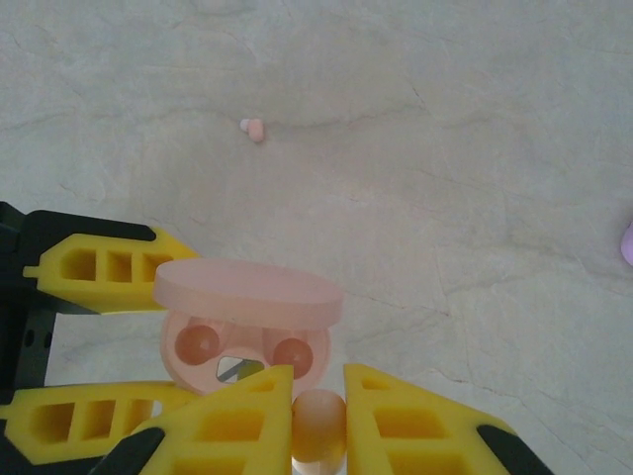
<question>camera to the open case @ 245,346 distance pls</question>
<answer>13.3 centimeters</answer>
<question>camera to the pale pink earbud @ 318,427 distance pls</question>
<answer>8.3 centimeters</answer>
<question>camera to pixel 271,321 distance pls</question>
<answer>10.8 centimeters</answer>
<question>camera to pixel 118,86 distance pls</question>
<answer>40.7 centimeters</answer>
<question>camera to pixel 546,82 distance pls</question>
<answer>33.9 centimeters</answer>
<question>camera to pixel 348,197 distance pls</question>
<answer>35.2 centimeters</answer>
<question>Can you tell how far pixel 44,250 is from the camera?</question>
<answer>12.1 centimeters</answer>
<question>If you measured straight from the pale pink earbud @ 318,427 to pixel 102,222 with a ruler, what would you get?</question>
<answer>9.8 centimeters</answer>
